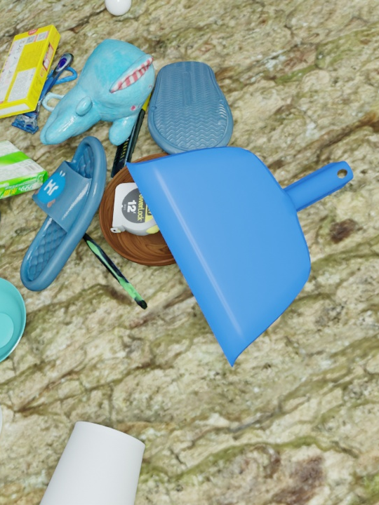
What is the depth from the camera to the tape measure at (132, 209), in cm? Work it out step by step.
Edge pixels: (135, 182), (135, 234)
True span across the line of sight ~ 6.2 cm
Apparent span = 234 - 182 = 52 px
Focal length ~ 640 px
Distance = focal length * true span / apparent span = 640 * 6.2 / 52 = 76.3 cm
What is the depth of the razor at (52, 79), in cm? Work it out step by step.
Edge pixels: (73, 55), (18, 128)
True span across the line of sight ~ 13.4 cm
Apparent span = sqrt((73 - 18)**2 + (128 - 55)**2) = 91 px
Distance = focal length * true span / apparent span = 640 * 13.4 / 91 = 94.2 cm
